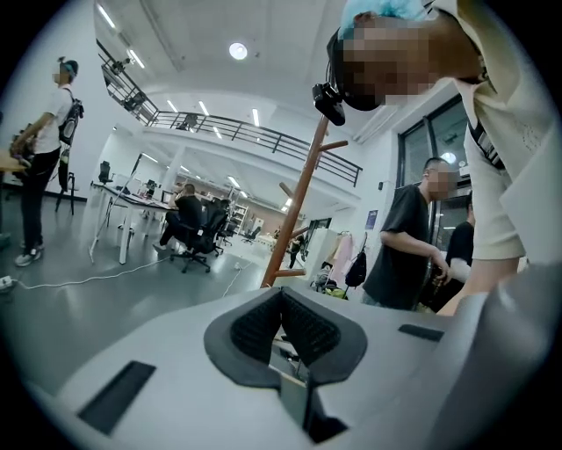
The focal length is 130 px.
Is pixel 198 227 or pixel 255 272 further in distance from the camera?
pixel 255 272

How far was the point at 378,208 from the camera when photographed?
2.680 metres

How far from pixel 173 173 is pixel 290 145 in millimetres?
3751

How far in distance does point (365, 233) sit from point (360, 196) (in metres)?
1.798

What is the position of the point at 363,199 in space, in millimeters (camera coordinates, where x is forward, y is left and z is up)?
(3366, -2367, 683)

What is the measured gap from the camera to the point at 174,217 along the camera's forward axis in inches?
66.26

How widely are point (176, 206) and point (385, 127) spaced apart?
18.119 ft

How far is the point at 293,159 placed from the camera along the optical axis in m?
3.741

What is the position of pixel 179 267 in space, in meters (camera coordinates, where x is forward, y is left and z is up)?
(1.686, 1.536, -0.680)

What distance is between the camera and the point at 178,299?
43.17 inches

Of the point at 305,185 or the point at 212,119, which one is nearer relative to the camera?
the point at 305,185

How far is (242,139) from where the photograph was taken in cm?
349.5

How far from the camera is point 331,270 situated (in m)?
2.665

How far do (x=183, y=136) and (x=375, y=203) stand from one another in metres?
5.886

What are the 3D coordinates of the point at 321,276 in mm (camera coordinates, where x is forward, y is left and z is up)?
(2906, -970, -1248)

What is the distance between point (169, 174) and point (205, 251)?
3.305 m

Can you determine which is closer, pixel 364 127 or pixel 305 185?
pixel 305 185

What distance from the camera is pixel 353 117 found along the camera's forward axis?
352.0 centimetres

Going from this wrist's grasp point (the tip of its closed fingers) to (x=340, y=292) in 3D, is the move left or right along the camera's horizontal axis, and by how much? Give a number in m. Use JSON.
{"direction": "right", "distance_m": 0.882}

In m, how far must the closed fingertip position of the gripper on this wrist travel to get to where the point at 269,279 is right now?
0.265

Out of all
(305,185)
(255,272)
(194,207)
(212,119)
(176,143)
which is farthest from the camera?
(212,119)

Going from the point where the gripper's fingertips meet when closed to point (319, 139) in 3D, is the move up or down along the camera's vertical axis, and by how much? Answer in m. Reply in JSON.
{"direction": "up", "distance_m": 0.318}

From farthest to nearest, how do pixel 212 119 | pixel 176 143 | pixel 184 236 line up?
pixel 212 119 > pixel 176 143 > pixel 184 236

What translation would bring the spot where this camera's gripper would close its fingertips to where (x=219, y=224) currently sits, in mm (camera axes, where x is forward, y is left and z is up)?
(1909, 990, 31)

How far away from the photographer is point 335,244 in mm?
2905

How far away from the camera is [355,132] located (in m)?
3.919

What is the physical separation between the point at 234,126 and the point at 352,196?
14.416 ft
